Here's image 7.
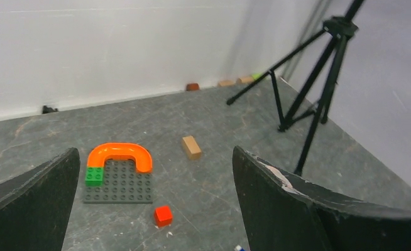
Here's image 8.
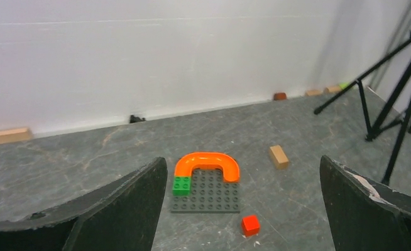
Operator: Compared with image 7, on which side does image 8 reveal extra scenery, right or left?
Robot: left
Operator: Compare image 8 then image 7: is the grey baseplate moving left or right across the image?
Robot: left
